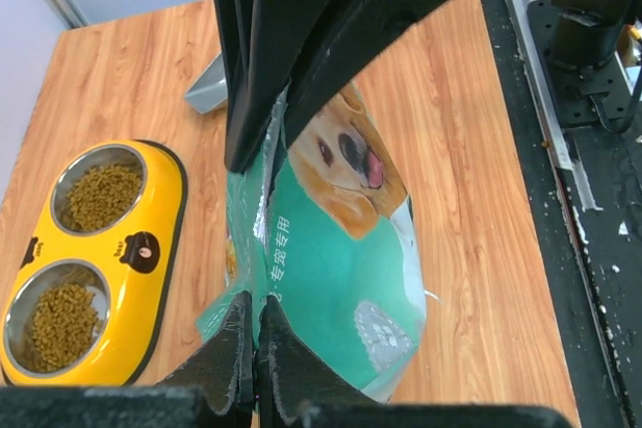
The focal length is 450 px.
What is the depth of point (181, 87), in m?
0.683
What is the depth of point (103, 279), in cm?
51.2
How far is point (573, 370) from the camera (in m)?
0.397
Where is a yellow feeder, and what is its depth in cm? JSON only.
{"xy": [116, 258], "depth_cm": 51.8}
